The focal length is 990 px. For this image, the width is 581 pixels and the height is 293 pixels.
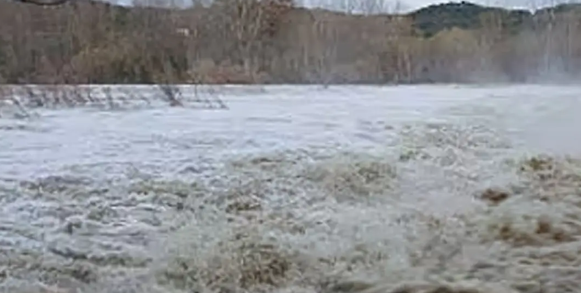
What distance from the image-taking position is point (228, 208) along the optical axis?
712 centimetres

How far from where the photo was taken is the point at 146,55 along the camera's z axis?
32.0 metres

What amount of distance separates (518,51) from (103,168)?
115 ft

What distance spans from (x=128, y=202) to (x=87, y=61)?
83.8 ft

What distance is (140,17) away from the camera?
118 feet

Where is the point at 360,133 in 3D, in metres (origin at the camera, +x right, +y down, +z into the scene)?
(0.89, -0.17, 12.49)

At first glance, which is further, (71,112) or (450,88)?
(450,88)

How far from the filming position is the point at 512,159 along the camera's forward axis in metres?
10.2

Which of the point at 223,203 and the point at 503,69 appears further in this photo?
the point at 503,69

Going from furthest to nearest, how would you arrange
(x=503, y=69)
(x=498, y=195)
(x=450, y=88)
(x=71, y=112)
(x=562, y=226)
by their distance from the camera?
(x=503, y=69)
(x=450, y=88)
(x=71, y=112)
(x=498, y=195)
(x=562, y=226)

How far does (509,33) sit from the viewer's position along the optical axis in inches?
1723

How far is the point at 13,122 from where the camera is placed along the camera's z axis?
46.9 ft

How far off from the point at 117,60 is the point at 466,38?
16.9 m

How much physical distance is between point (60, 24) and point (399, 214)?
27.0 m

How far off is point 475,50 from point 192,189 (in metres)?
34.9

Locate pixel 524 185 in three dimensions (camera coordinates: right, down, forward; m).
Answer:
(2.01, 0.34, 8.38)

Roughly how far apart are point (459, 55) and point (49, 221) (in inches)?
1404

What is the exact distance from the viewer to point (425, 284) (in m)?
5.03

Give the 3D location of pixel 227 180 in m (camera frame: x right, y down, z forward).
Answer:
(-0.52, 0.28, 8.24)

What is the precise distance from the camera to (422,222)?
674cm

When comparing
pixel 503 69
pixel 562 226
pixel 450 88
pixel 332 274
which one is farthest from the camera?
pixel 503 69

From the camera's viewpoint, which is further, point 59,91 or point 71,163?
point 59,91

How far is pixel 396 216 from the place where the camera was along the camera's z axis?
691 cm
